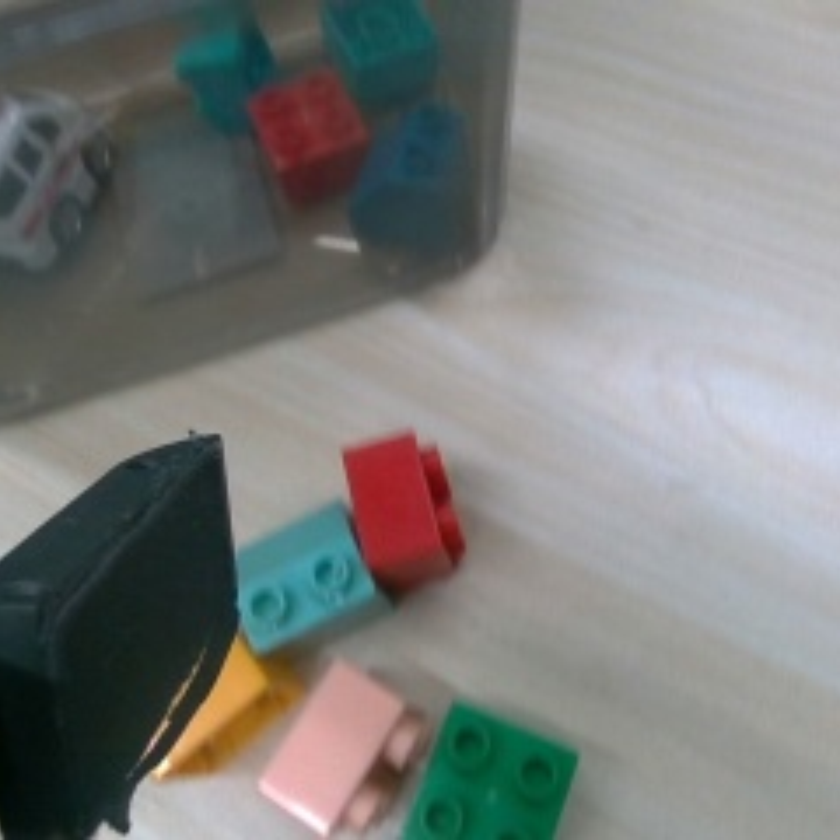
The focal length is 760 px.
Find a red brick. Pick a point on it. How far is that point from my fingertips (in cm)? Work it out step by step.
Where the fingertips would meet: at (545, 463), depth ≈ 11.2 cm
Red brick: at (400, 509), depth ≈ 18.5 cm
Ahead = object depth - fingertip depth = 18.5 - 11.2 = 7.3 cm
Right of the fingertips ≈ -2.9 cm
Down from the fingertips ≈ 1.5 cm
Straight-line distance = √(ahead² + right² + down²) = √(7.3² + (-2.9)² + 1.5²) = 8.0 cm
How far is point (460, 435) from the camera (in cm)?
22.5
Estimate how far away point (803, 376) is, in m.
0.225
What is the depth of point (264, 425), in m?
0.231
